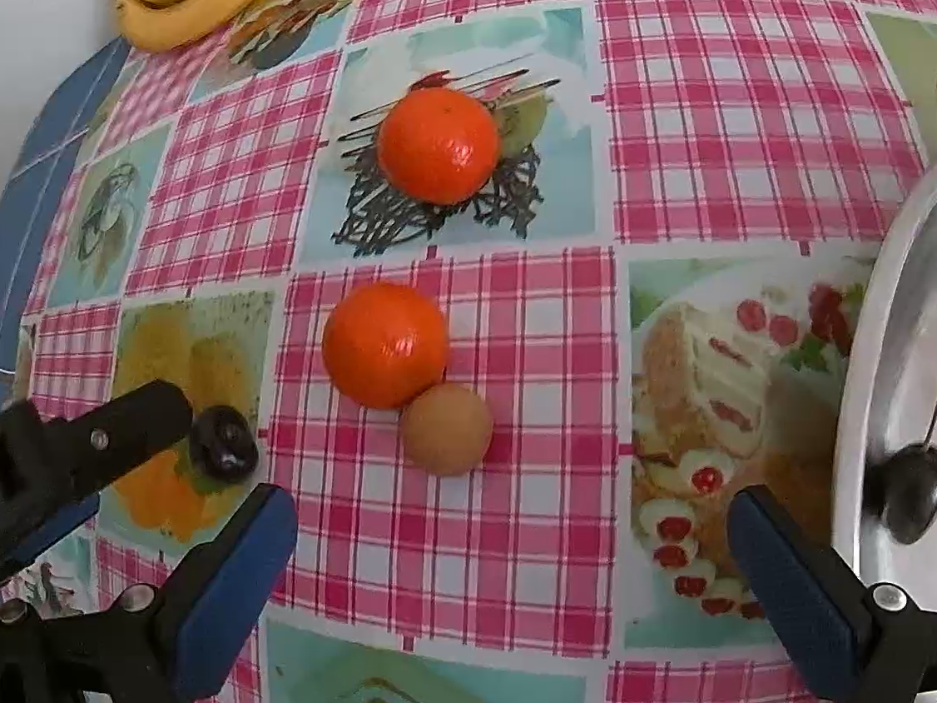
the brown round fruit at <447, 429> width (real) (inches):
1
the brown round fruit at <447, 429> → the dark stemmed fruit at <915, 491> length (inches):
5
